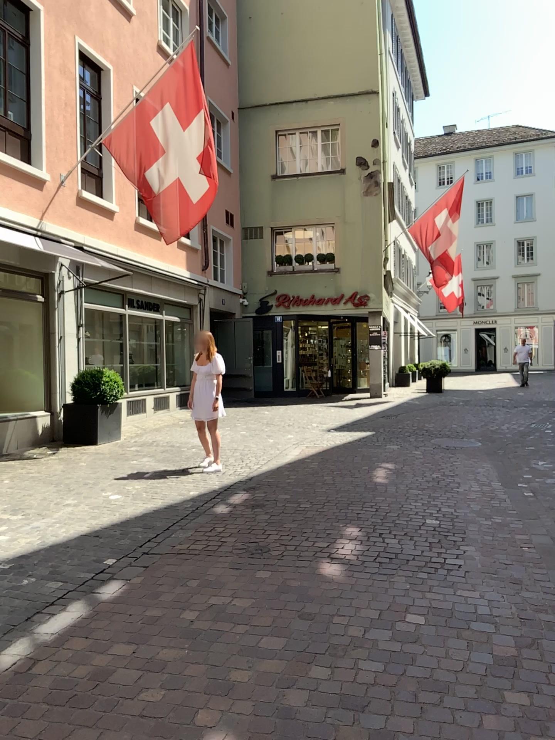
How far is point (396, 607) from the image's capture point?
332 cm

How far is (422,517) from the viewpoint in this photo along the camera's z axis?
4.91 meters

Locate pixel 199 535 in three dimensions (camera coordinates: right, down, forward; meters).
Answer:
(-0.60, 1.26, 4.68)

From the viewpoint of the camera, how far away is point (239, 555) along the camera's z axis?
4.18 m

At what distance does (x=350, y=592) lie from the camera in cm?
351

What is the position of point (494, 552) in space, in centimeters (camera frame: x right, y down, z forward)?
(146, 125, 421)

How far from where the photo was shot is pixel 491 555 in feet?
13.6

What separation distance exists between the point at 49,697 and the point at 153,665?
45cm

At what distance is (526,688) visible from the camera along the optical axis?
2557mm

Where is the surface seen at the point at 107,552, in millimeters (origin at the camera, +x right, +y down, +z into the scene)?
(-1221, 1311, 4406)

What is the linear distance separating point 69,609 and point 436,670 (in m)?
1.97

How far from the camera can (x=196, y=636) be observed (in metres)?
3.03

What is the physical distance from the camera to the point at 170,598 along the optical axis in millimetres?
3518

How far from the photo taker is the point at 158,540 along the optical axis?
4625mm
